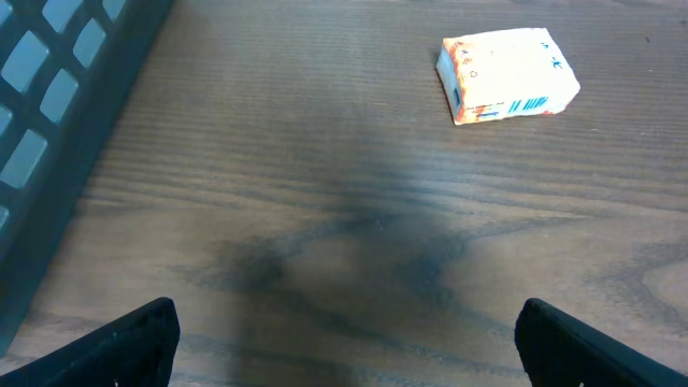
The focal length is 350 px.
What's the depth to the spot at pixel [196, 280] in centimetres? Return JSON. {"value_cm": 18.7}
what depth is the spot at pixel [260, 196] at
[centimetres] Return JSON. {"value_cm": 20.7}
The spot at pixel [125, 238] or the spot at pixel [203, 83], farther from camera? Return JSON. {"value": "spot at pixel [203, 83]"}
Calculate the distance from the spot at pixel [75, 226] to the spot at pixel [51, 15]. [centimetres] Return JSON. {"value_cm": 11.1}
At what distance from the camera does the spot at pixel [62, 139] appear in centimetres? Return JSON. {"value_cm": 18.4}
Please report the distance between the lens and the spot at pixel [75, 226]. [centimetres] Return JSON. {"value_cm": 20.0}
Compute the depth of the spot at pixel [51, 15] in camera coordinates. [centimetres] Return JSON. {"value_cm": 16.5}
